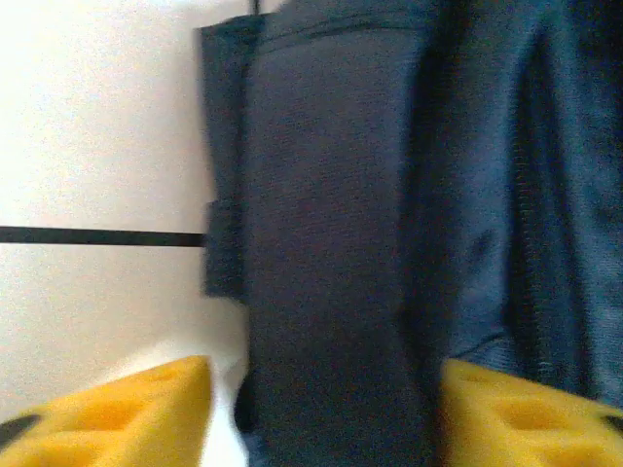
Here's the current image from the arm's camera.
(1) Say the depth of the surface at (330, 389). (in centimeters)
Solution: 7.5 cm.
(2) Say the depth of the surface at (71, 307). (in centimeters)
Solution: 9.4 cm.
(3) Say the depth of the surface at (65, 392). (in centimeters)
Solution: 9.2 cm.
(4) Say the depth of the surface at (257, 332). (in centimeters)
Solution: 7.9 cm.
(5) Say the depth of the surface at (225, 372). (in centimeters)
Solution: 11.1 cm.
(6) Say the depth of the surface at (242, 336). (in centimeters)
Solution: 11.5 cm.
